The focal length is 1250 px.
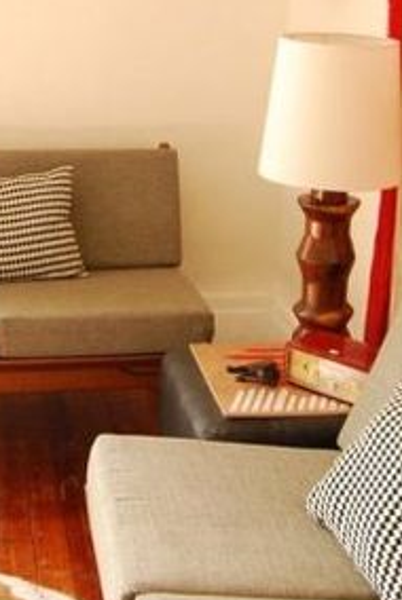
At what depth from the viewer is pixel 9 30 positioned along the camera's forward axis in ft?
13.1

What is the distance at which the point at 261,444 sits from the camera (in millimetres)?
2797

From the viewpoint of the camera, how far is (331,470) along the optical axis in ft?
8.13

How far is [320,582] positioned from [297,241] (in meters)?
2.02

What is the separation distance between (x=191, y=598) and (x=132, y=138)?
2.24 meters

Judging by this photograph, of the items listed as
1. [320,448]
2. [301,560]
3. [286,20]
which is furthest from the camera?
[286,20]

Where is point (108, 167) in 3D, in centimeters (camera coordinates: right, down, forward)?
(-29, -42, 393)

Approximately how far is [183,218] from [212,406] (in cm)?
154

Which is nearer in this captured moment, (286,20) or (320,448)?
(320,448)

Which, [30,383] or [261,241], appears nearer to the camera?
[30,383]

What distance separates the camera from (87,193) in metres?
3.91

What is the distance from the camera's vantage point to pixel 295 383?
2986 mm

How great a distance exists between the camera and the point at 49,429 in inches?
152

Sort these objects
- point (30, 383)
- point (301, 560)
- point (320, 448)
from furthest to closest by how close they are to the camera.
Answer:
1. point (30, 383)
2. point (320, 448)
3. point (301, 560)

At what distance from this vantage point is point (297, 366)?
2.99 m

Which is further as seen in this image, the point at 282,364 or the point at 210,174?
the point at 210,174

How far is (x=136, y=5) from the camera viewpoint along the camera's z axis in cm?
405

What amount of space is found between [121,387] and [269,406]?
0.78 metres

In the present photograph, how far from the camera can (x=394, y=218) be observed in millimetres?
3228

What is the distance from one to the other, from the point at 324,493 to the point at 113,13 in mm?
2135

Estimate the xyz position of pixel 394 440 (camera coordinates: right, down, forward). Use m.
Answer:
(0.34, 0.24, 2.27)

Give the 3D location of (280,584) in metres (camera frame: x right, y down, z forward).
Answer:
(0.14, 0.49, 2.27)

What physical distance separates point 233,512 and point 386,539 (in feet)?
1.25
